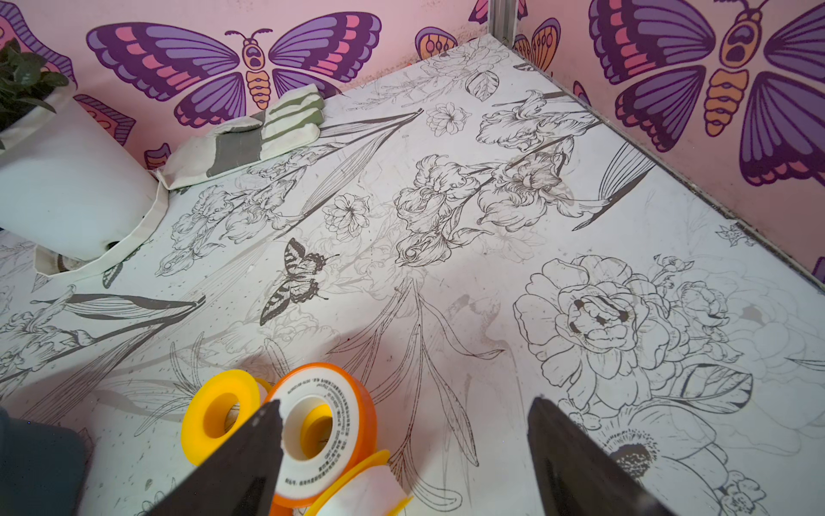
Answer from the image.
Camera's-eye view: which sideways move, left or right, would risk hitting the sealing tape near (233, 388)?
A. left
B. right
A
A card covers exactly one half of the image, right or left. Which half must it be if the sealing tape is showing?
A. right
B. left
A
